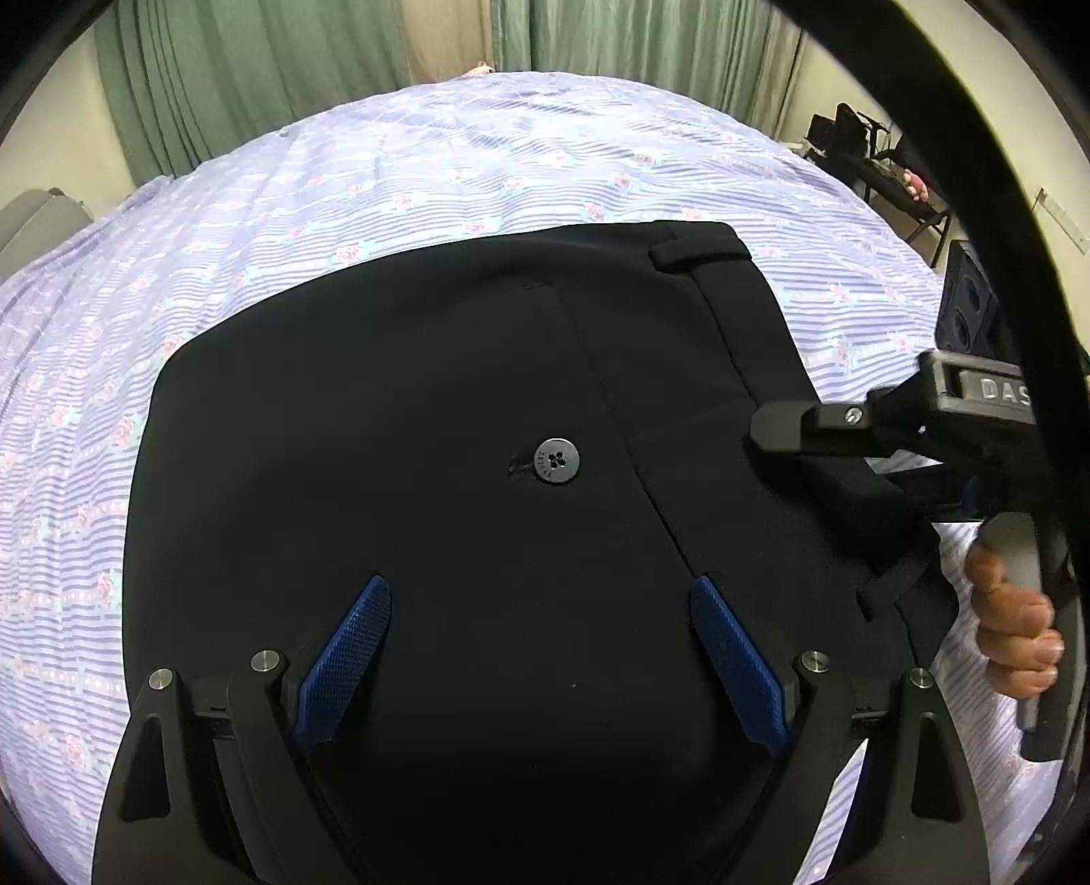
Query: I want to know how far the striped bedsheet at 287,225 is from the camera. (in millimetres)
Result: 254 millimetres
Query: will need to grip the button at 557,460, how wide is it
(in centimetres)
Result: 1.5 centimetres
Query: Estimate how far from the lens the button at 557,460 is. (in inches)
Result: 5.4 inches
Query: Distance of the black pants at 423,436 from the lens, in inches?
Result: 5.5 inches
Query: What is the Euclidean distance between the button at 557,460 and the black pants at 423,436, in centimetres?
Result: 4.6 centimetres
